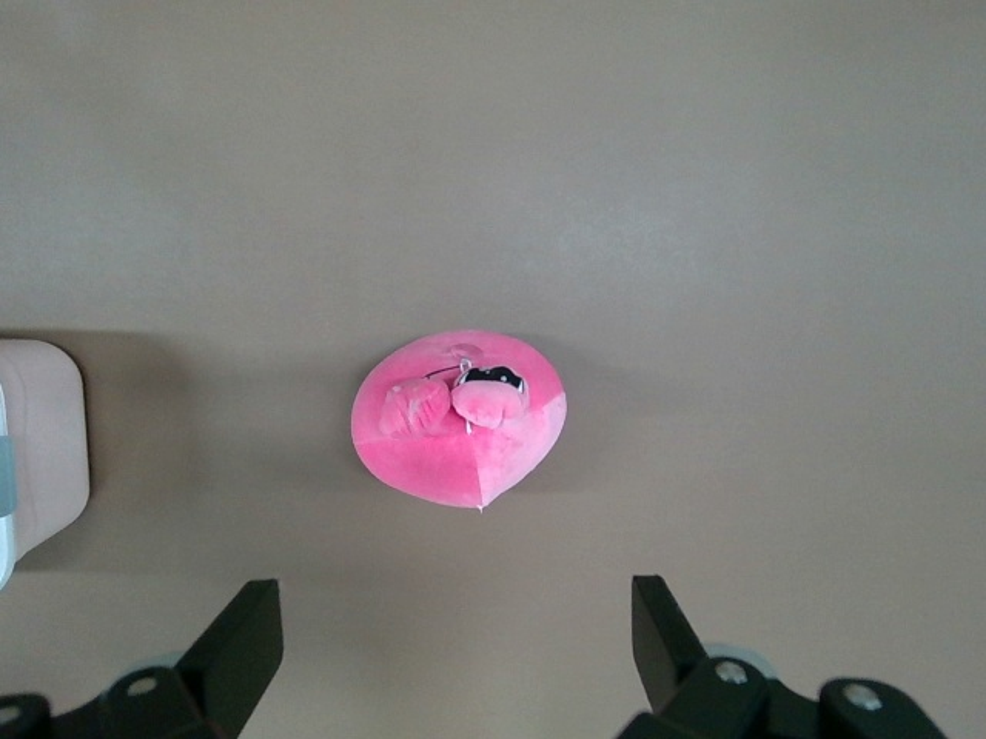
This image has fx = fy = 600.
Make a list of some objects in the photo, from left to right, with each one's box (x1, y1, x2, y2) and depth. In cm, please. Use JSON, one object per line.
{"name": "white plastic container", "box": [0, 340, 89, 588], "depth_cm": 53.0}
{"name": "pink plush toy", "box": [351, 331, 567, 510], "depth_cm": 44.8}

